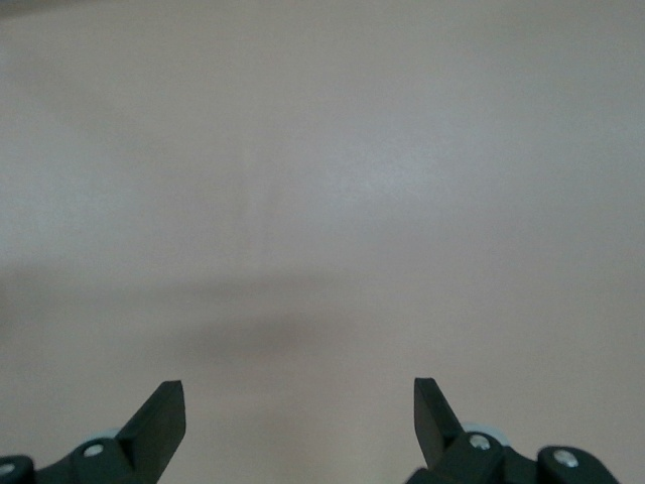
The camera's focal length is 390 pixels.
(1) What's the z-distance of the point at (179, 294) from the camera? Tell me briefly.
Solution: The point at (179, 294) lies at roughly 25.6in from the camera.
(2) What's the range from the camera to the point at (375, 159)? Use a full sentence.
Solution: Seen from the camera, the point at (375, 159) lies at a depth of 24.8in.
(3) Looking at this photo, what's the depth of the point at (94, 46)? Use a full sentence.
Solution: The distance between the camera and the point at (94, 46) comes out to 24.6in.
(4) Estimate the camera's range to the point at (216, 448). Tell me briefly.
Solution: The depth at the point at (216, 448) is 26.4in.
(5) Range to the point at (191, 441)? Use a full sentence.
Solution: By my estimate, the point at (191, 441) is 26.4in from the camera.
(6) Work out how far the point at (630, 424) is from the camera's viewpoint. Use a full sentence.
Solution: The estimated depth of the point at (630, 424) from the camera is 25.6in.
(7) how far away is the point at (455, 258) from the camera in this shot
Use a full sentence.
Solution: Along the camera's viewing axis, the point at (455, 258) is 25.1in out.
